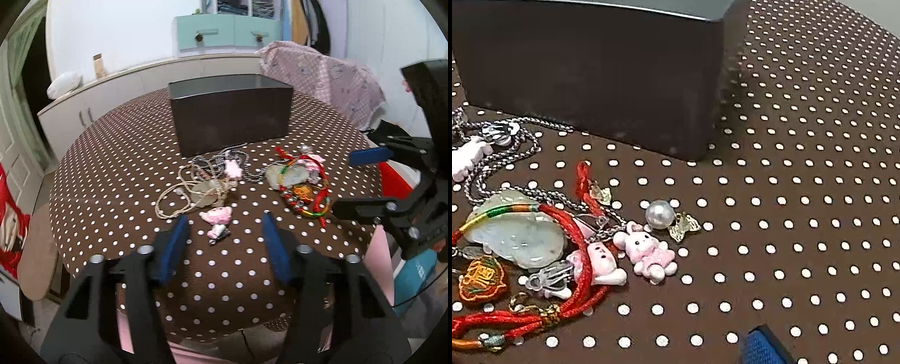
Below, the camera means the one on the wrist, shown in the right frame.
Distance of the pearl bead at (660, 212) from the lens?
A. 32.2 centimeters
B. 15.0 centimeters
B
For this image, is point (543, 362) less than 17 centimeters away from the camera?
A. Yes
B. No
A
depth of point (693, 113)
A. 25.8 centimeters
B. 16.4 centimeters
B
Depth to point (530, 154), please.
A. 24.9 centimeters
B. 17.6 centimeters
B
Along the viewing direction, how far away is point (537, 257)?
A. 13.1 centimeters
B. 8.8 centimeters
A
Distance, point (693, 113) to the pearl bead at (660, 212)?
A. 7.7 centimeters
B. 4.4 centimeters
B
